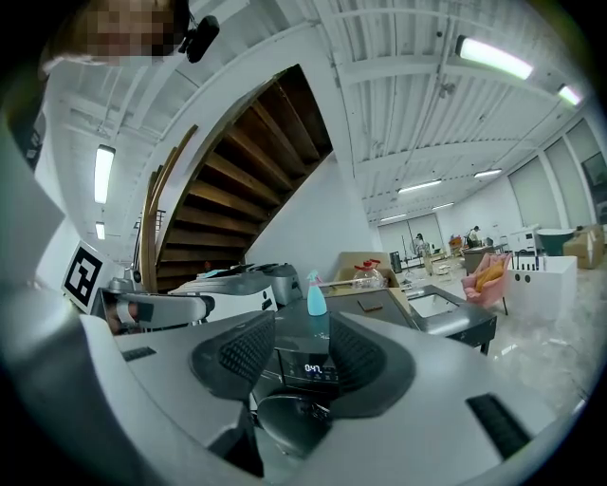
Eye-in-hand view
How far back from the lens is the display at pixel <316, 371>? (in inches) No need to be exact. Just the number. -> 12
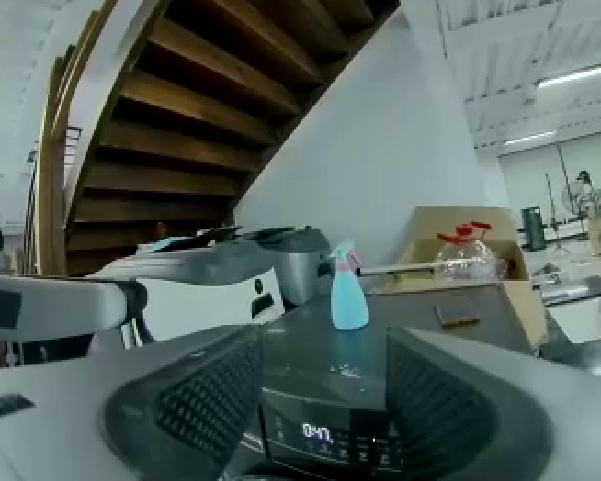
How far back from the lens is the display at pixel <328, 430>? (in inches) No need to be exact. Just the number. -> 14
